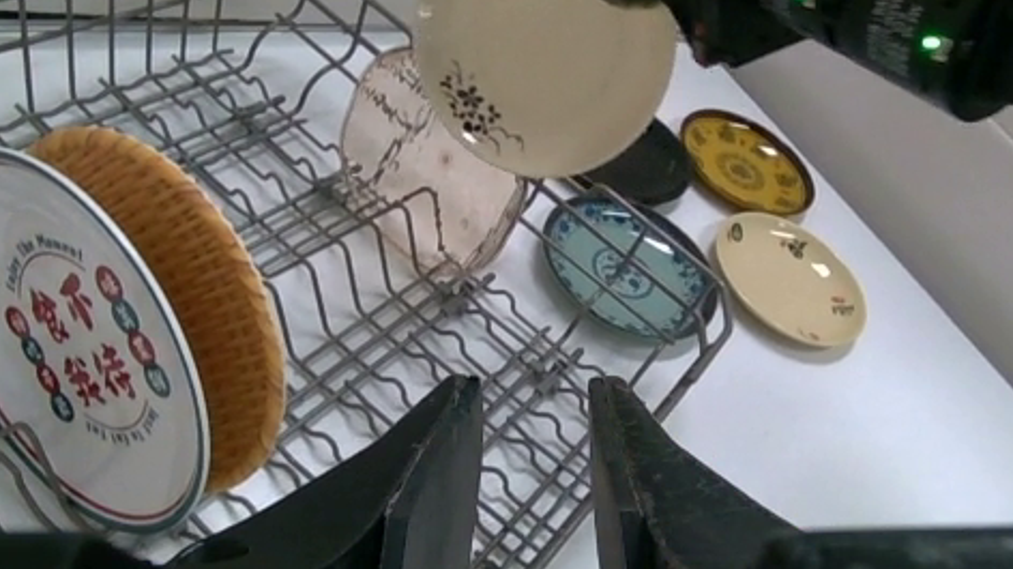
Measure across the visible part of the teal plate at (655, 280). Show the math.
True size ~ 14.8 cm
Edges: (546, 226), (713, 310)
Apparent size = sqrt((713 - 546)**2 + (310 - 226)**2) = 187 px
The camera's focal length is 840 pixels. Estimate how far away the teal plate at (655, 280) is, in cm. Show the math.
Distance = focal length * true size / apparent size = 840 * 14.8 / 187 = 66.5 cm
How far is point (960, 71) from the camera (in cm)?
25.1
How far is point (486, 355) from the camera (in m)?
0.558
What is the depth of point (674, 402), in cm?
56.6
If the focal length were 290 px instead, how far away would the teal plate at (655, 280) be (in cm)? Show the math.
Distance = focal length * true size / apparent size = 290 * 14.8 / 187 = 23.0 cm
